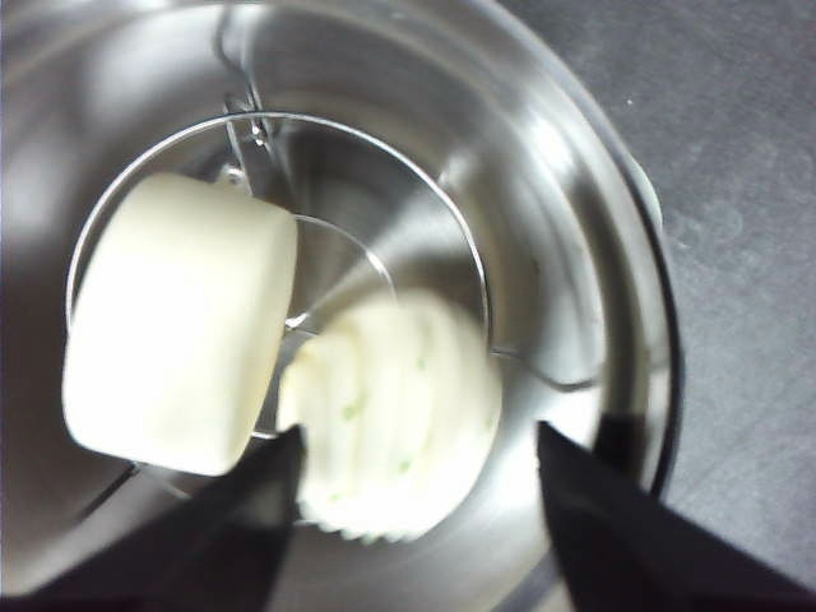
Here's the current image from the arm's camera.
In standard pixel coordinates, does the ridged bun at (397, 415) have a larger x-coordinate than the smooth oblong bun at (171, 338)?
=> Yes.
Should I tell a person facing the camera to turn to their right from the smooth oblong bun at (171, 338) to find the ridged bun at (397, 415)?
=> No.
